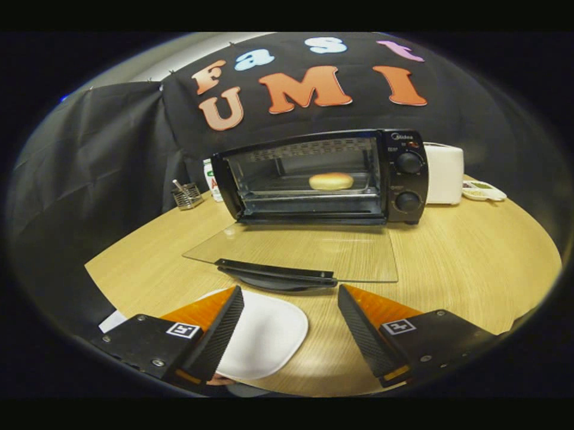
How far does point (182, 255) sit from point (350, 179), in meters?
0.383
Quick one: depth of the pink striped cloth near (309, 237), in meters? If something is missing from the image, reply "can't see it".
can't see it
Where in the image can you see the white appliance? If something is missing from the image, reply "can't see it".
(444, 173)
